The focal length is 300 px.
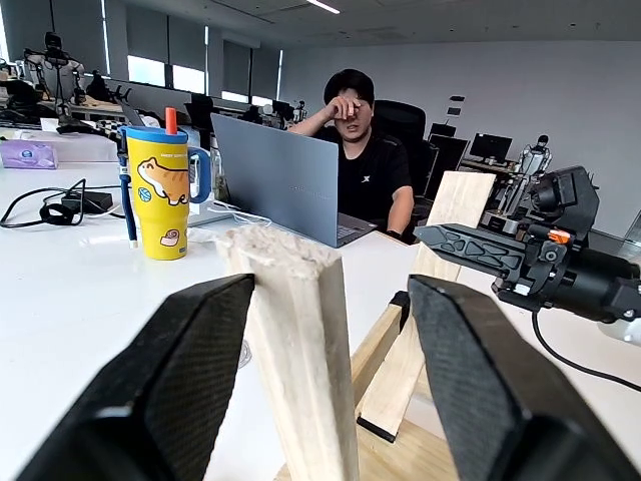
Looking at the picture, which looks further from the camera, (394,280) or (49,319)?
(394,280)

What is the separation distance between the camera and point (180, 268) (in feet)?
1.659

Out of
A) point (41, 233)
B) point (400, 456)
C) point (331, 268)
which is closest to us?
point (331, 268)

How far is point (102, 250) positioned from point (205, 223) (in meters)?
0.210

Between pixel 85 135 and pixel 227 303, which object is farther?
pixel 85 135

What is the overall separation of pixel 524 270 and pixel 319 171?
17.76 inches

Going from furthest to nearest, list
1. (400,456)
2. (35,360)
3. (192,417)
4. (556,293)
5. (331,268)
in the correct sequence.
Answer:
(35,360) → (400,456) → (556,293) → (331,268) → (192,417)

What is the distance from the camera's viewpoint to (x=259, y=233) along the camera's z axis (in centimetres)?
10.9

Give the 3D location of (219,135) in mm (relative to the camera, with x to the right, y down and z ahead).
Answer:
(-245, -289, 694)

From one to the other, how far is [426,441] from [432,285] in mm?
248

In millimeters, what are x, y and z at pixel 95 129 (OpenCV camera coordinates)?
(-847, -485, 1111)

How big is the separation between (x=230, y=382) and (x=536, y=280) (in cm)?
20.9

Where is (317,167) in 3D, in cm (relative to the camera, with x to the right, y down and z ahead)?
(-1.7, -18.4, 58.9)

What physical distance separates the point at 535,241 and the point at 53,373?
17.12 inches

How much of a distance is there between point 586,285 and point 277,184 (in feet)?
1.934

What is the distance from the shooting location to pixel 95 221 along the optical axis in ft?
2.018

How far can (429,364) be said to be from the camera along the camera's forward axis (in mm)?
83

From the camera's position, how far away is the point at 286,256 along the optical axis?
0.319 feet

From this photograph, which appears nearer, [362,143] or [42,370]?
[42,370]

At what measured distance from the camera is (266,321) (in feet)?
0.346

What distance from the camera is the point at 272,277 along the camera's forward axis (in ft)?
0.313

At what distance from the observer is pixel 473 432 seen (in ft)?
0.202

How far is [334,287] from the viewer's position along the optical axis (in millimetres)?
95
